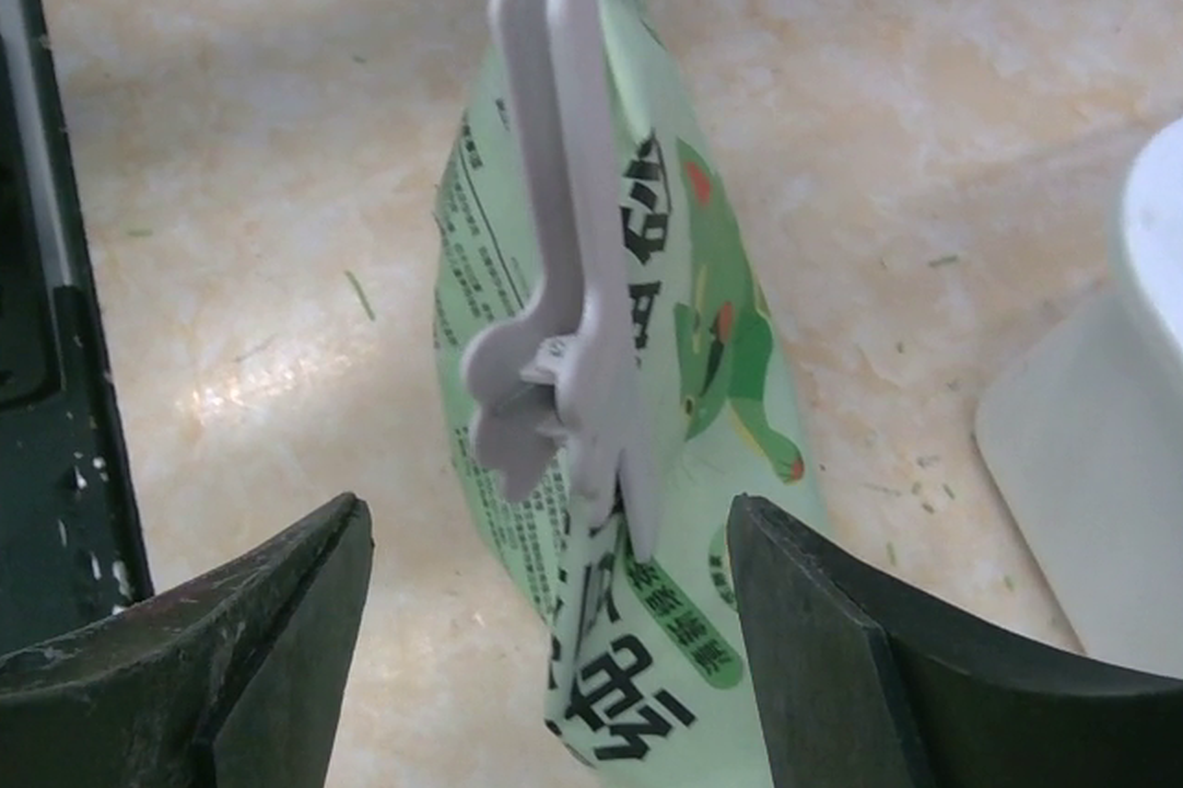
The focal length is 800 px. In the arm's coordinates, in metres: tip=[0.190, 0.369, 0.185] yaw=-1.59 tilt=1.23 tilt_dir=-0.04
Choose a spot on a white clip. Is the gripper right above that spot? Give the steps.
White clip: pixel (551, 380)
Spot straight below the gripper: (535, 609)
Error right in the image ≈ -0.002 m
Error up in the image ≈ 0.021 m
Image right, in the arm's axes = (cos(yaw), sin(yaw)) = (cos(-1.59), sin(-1.59)) = (-0.019, -1.000)
Image up, in the arm's axes = (-sin(yaw), cos(yaw)) = (1.000, -0.019)
Move = error right · image right + error up · image up = -0.002 · (-0.019, -1.000) + 0.021 · (1.000, -0.019) = (0.021, 0.002) m
Target = tip + move = (0.190, 0.369) + (0.021, 0.002) = (0.211, 0.371) m
Length of the move = √(0.021² + 0.002²) = 0.021 m
Lined up (within 0.02 m)? 0.021 ≥ 0.02, so no
